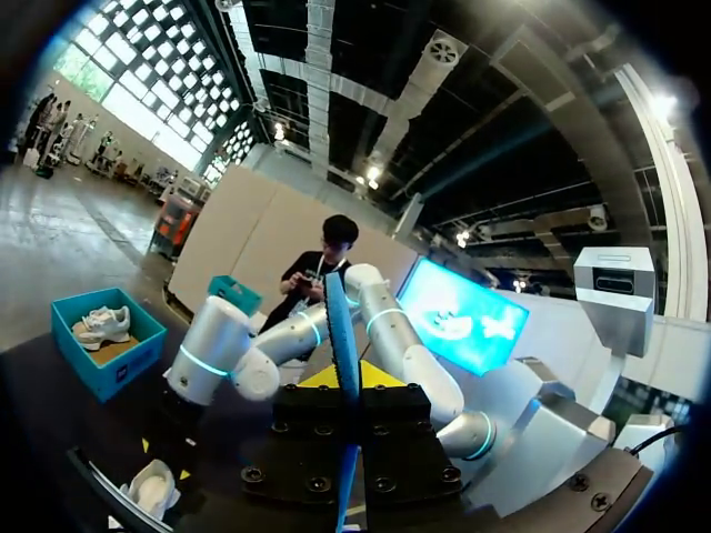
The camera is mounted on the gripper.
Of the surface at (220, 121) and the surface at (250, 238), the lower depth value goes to the surface at (250, 238).
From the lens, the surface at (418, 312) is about 1.85 meters away.
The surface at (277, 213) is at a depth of 2.26 meters.
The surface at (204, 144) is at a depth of 5.50 meters.
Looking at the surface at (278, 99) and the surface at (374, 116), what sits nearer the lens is the surface at (374, 116).
